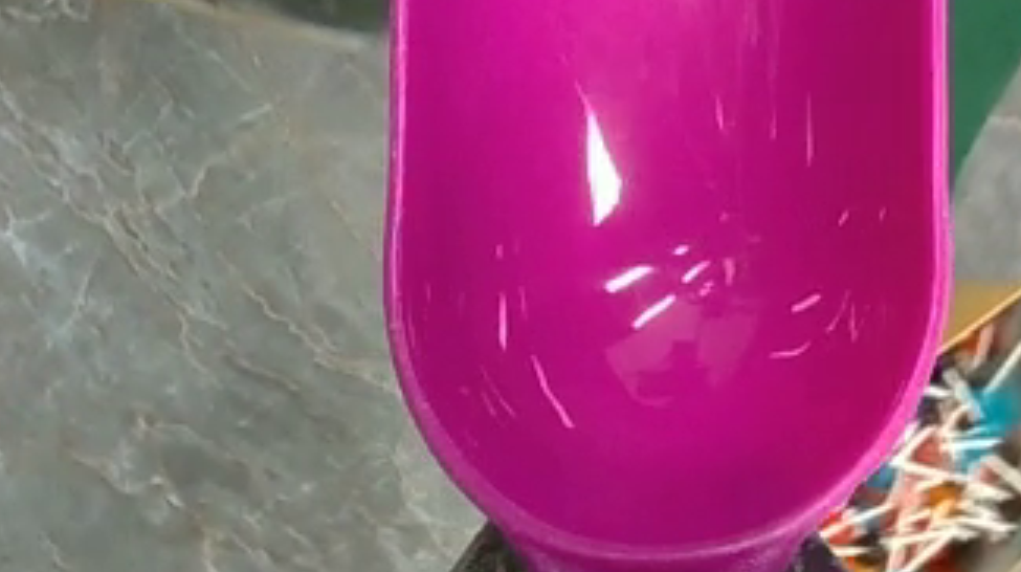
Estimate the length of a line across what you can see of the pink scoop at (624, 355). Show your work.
Physical size: about 4.8 cm
Edge pixels: (397, 355), (931, 355)
Apparent size = 931 - 397 = 534 px
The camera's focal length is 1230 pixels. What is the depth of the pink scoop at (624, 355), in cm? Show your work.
Depth = focal length * physical size / apparent size = 1230 * 4.8 / 534 = 11.1 cm
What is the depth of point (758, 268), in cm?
11.3
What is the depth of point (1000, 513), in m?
0.56
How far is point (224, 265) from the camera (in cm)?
34.1
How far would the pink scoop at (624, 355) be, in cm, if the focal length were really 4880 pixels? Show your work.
Depth = focal length * physical size / apparent size = 4880 * 4.8 / 534 = 43.9 cm
